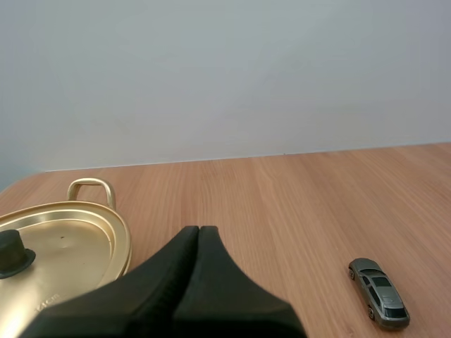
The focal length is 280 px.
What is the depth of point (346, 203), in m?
0.368
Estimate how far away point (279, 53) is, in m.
0.425
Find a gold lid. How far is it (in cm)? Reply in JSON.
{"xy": [79, 239], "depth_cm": 23.2}
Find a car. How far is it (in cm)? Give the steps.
Pixel: (387, 310)
Edges: (365, 301), (394, 286)
Size in pixels = sqrt((394 - 365)^2 + (301 - 286)^2) = 33 px
Real size: about 2.7 cm
Distance from the camera = focal length * real size / size in pixels = 280 * 2.7 / 33 = 22.9 cm
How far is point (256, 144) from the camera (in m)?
0.506
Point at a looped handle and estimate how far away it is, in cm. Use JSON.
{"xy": [74, 188], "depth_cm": 28.9}
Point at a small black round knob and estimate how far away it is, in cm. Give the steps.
Pixel: (16, 258)
Edges: (17, 231), (17, 272)
Size in pixels = 272 - 231 = 41 px
Real size: about 3.0 cm
Distance from the camera = focal length * real size / size in pixels = 280 * 3.0 / 41 = 20.5 cm
